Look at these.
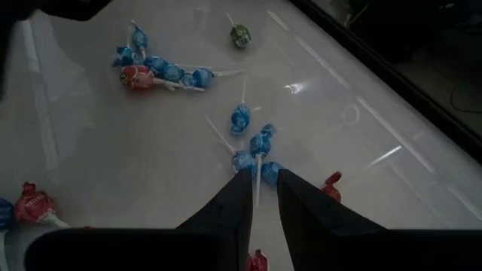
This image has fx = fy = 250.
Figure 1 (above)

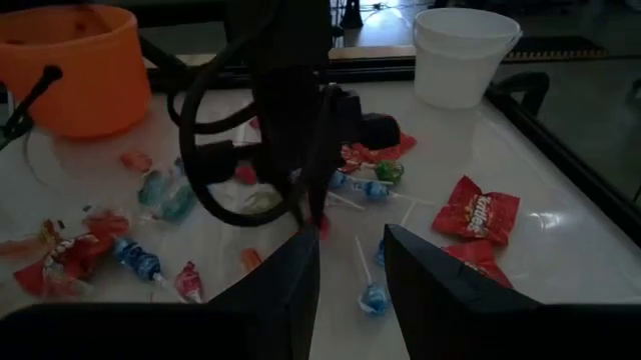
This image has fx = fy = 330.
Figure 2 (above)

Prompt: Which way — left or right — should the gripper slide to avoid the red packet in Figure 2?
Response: Left.

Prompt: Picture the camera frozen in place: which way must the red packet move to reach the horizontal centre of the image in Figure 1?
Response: Right.

